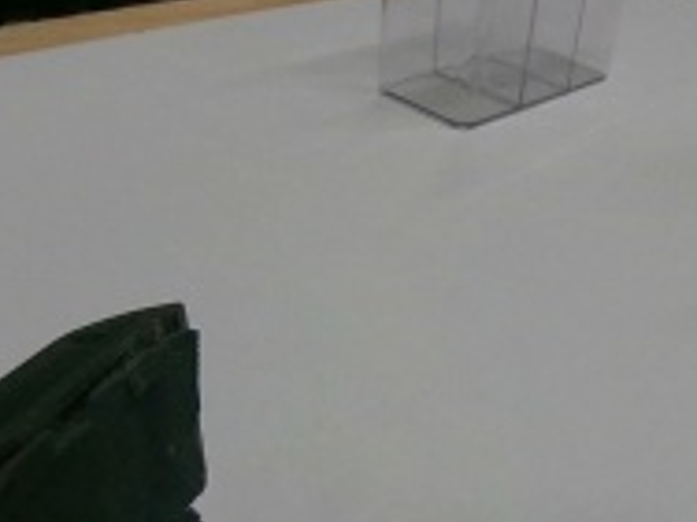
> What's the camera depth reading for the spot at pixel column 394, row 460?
8.1 inches.
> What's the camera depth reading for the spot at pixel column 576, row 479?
7.8 inches.
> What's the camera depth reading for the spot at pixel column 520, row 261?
11.3 inches.
